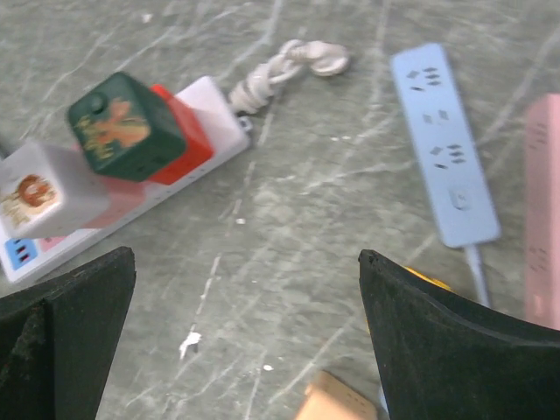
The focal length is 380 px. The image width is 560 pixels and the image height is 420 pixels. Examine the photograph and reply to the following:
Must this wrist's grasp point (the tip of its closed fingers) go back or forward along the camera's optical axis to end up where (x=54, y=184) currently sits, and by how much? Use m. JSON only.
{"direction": "forward", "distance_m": 0.106}

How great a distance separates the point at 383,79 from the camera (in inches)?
14.34

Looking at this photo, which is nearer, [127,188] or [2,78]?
[127,188]

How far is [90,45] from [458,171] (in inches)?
16.52

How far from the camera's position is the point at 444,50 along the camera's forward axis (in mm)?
355

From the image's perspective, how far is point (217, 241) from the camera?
0.38m

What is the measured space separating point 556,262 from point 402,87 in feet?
0.58

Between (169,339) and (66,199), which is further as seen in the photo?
(169,339)

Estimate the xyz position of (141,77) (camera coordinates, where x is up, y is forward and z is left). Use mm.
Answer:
(149, 415, 156)

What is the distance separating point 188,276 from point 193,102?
174mm

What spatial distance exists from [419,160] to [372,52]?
0.398 feet

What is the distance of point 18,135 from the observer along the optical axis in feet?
1.45

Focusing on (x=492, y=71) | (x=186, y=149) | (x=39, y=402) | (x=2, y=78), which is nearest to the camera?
(x=39, y=402)

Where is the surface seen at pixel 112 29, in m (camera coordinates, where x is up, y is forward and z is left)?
(0.211, 0.428, 0.196)

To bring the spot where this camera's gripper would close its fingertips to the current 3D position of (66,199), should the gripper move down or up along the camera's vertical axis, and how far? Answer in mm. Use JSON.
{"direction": "up", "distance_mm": 25}

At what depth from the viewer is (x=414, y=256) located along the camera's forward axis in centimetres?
34.6

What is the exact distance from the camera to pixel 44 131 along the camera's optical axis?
17.12 inches

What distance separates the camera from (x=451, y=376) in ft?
0.26

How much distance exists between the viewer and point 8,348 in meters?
0.07

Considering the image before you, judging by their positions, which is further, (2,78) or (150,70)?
(2,78)

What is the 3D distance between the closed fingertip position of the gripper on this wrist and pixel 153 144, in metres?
0.14

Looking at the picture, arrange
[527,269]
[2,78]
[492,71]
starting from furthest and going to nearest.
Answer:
[2,78]
[492,71]
[527,269]

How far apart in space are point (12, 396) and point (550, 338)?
10.2 centimetres

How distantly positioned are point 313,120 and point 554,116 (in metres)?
0.19

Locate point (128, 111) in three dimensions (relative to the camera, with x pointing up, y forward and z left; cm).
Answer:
(6.5, 24.6, 10.1)

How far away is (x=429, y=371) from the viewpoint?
0.09m

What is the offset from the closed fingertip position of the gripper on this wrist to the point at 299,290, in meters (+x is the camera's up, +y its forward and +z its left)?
(-0.059, 0.213, -0.032)
